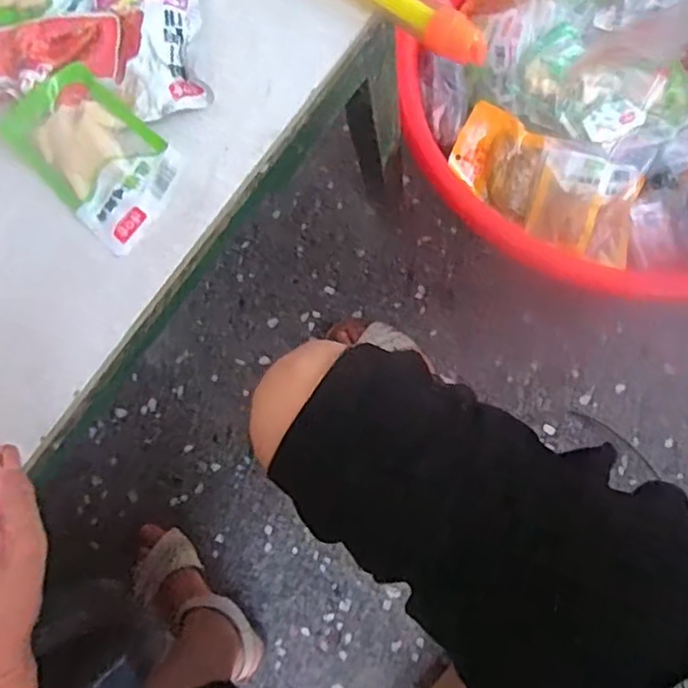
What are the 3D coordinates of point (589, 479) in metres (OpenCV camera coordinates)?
(0.178, 0.097, 0.439)

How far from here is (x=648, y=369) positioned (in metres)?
0.813

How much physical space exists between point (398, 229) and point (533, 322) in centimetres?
23.7

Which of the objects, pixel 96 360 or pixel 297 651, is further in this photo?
pixel 297 651

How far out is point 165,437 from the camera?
0.894 meters

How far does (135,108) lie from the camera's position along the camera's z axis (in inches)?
17.38

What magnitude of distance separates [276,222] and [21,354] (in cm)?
54.8

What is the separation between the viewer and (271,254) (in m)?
0.924

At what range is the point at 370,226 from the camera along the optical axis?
896 mm

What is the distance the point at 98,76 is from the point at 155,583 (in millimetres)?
606

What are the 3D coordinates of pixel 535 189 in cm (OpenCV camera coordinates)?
(25.1, -20.3, 77.2)

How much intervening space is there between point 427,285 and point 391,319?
2.88 inches

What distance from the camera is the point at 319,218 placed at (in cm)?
92.1

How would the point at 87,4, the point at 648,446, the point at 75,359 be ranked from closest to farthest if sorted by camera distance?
the point at 75,359
the point at 87,4
the point at 648,446

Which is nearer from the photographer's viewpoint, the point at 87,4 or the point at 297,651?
the point at 87,4

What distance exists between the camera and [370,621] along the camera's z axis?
2.629ft

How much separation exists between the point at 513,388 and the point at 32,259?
0.604m

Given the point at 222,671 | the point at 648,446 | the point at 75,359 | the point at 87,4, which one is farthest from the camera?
the point at 648,446

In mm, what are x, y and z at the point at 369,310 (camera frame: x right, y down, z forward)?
(39, -51, 879)

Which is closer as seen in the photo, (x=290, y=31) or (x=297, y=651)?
(x=290, y=31)

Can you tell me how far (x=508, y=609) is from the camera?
44.2 cm

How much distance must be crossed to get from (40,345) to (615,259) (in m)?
0.630

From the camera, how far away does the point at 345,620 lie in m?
0.806
